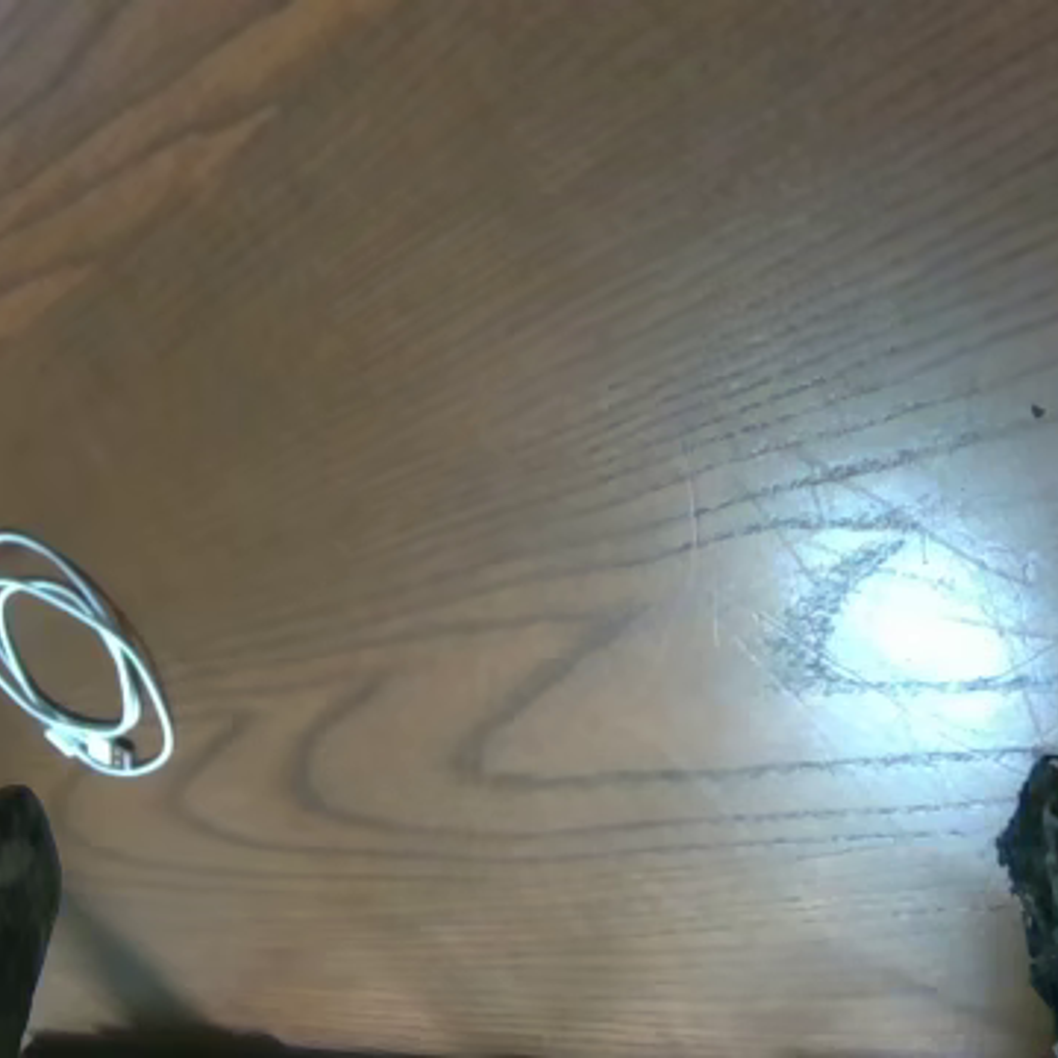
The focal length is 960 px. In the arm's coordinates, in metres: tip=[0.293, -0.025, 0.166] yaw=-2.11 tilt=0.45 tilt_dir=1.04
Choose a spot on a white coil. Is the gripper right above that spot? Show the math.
White coil: at (80, 736)
Spot straight below the gripper: (814, 397)
Error right in the image ≈ -0.326 m
Error up in the image ≈ -0.223 m
Image right, in the arm's axes = (cos(yaw), sin(yaw)) = (cos(-2.11), sin(-2.11)) = (-0.513, -0.858)
Image up, in the arm's axes = (-sin(yaw), cos(yaw)) = (0.858, -0.513)
Move = error right × image right + error up × image up = -0.326 × (-0.513, -0.858) + (-0.223) × (0.858, -0.513) = (-0.024, 0.394) m
Target = tip + move = (0.293, -0.025) + (-0.024, 0.394) = (0.269, 0.369) m
Length of the move = √((-0.024)² + 0.394²) = 0.395 m
Lined up (within 0.02 m)? 0.395 ≥ 0.02, so no
